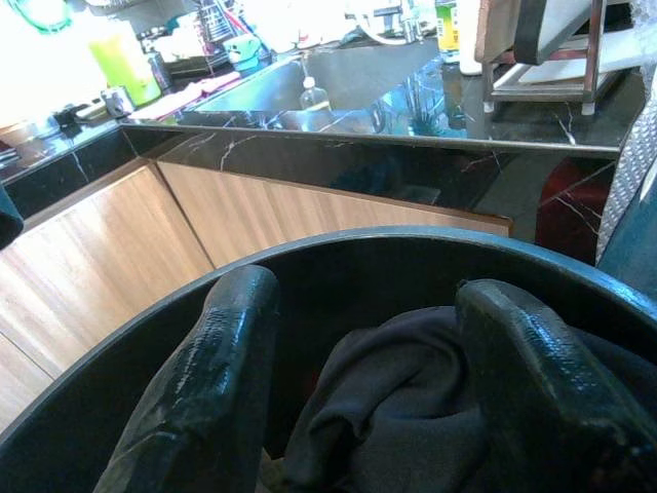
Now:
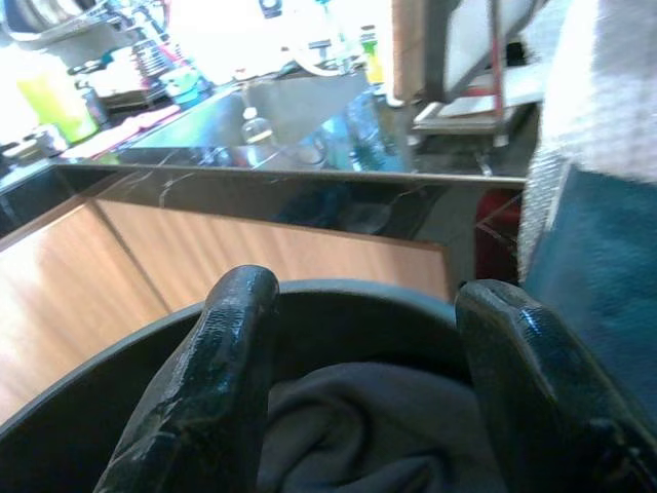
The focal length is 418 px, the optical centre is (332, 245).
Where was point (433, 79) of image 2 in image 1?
[527, 35]
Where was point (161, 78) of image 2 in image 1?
[224, 44]
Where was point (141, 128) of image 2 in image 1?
[203, 93]
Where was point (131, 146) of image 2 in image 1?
[195, 109]
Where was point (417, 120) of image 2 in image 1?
[495, 86]
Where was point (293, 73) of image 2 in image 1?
[356, 42]
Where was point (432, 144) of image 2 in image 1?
[509, 112]
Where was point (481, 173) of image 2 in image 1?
[563, 142]
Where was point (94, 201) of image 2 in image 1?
[156, 163]
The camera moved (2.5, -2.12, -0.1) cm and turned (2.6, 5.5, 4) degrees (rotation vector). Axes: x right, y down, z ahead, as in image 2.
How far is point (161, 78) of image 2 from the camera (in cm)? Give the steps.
Same point in image 1: (224, 44)
Lens distortion: small
Without the rotation = (224, 44) rotated by (-2.6, -5.5, -4) degrees = (169, 70)
Parallax in x = 169 - 161 = 8 px, too small to triangulate
Depth by eye: about 123.6 cm
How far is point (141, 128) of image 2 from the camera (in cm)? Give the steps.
Same point in image 1: (203, 93)
Lens distortion: small
Without the rotation = (203, 93) rotated by (-2.6, -5.5, -4) degrees = (150, 120)
Parallax in x = 150 - 141 = 9 px, too small to triangulate
Depth by eye: about 111.9 cm
